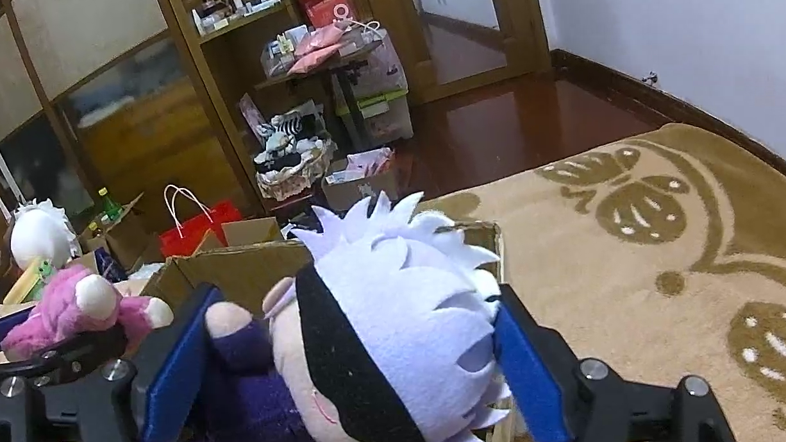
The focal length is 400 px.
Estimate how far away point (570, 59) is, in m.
1.716
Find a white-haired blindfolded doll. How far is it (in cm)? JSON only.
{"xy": [370, 361], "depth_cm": 8.8}
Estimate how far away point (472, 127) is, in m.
1.615
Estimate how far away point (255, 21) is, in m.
1.383
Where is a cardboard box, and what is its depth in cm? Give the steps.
Location: (342, 195)
Edge pixels: (322, 189), (398, 176)
Apparent size = sqrt((398 - 322)**2 + (189 - 176)**2) = 77 px
Real size ~ 24.6 cm
Depth = focal length * real size / apparent size = 400 * 24.6 / 77 = 127.8 cm
